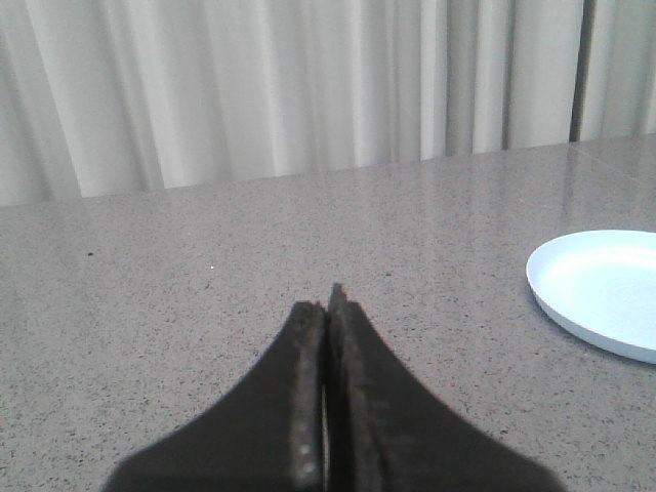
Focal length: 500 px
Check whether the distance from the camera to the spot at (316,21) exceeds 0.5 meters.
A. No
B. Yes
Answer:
B. Yes
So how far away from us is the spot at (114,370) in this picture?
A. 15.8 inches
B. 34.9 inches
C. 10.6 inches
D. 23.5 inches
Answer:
A. 15.8 inches
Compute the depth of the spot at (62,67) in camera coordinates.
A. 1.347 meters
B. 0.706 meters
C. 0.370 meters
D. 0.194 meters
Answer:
B. 0.706 meters
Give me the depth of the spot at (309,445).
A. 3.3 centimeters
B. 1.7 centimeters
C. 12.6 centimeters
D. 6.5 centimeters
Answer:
D. 6.5 centimeters
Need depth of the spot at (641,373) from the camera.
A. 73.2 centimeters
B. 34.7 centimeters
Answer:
B. 34.7 centimeters
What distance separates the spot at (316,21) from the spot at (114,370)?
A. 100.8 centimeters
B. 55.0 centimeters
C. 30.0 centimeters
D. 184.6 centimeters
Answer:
B. 55.0 centimeters
